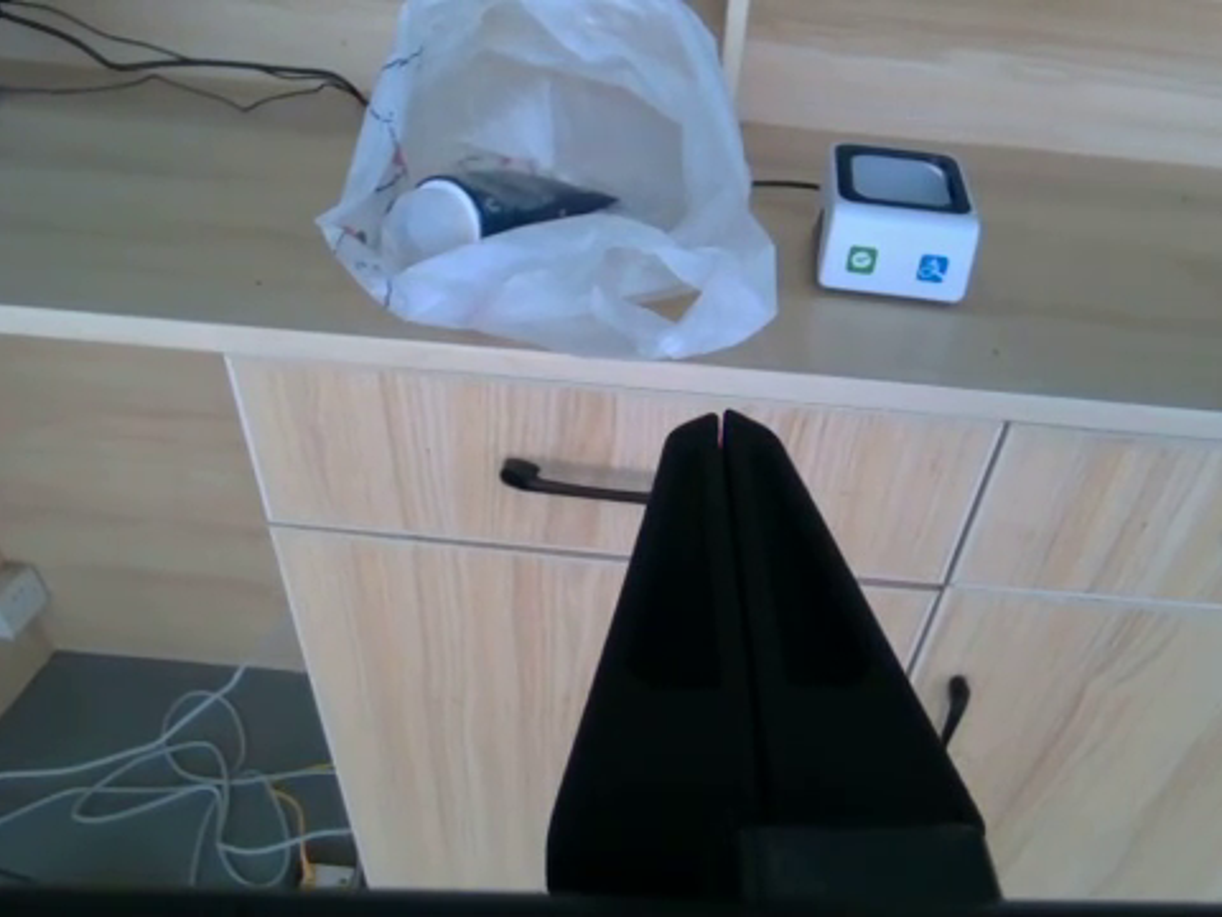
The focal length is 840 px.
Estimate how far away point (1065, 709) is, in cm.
63.4
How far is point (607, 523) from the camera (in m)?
0.540
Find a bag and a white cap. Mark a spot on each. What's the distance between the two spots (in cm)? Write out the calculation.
Bag: at (568, 90), depth: about 64.5 cm
White cap: at (434, 220), depth: about 50.3 cm
Gap across the image: about 15.9 cm
Depth gap = 64.5 - 50.3 = 14.2 cm
Distance = sqrt(gap across the image^2 + depth gap^2) = sqrt(15.9^2 + 14.2^2) = 21.3 cm
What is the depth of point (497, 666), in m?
0.631
